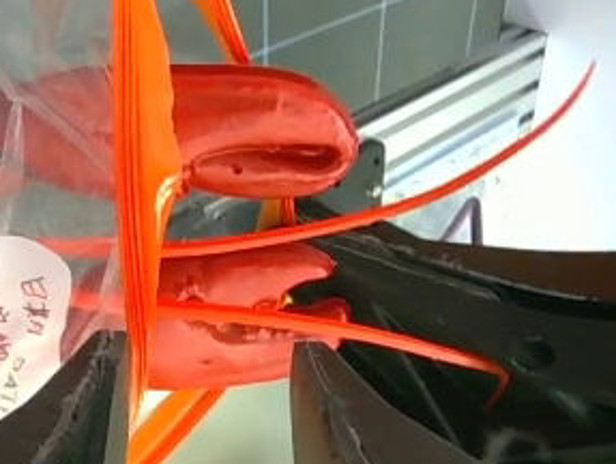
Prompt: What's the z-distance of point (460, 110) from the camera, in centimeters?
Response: roughly 67.0 cm

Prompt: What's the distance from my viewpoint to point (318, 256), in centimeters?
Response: roughly 22.1 cm

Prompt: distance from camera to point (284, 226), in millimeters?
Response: roughly 238 mm

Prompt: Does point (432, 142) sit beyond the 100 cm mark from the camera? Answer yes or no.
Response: no

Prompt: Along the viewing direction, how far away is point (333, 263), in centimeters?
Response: roughly 22.3 cm

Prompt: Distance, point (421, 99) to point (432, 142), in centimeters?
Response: roughly 4.6 cm

